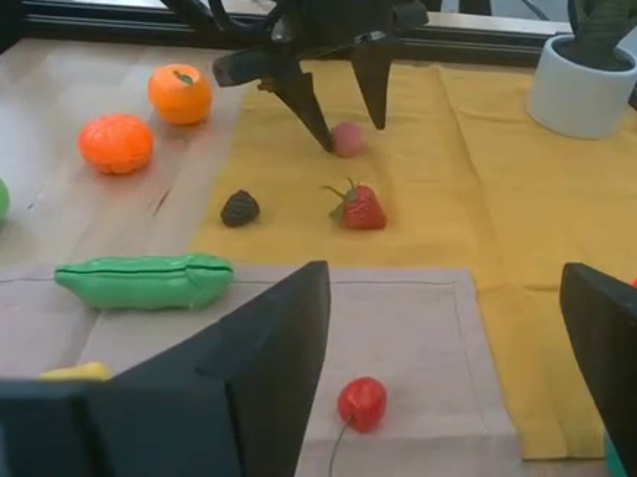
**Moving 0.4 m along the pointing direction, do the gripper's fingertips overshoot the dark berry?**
Yes

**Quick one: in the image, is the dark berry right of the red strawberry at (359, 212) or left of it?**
left

